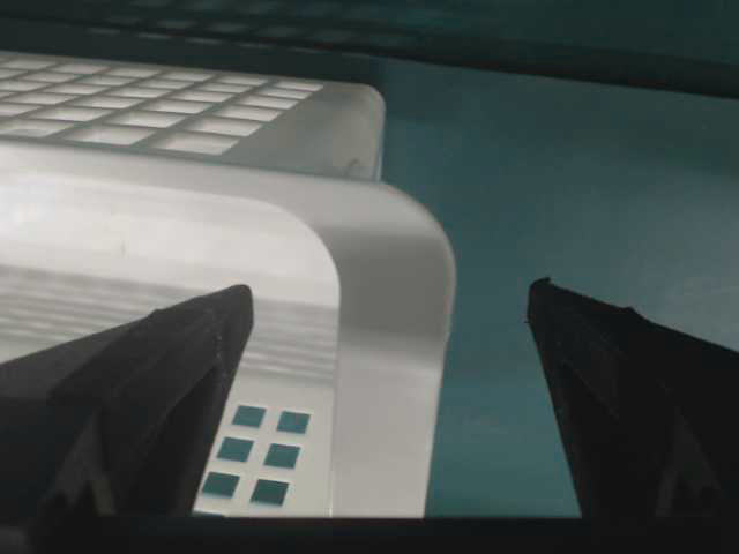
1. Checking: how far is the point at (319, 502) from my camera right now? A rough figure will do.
9 inches.
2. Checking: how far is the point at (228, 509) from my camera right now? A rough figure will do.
9 inches.
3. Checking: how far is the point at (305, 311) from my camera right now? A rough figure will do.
10 inches.
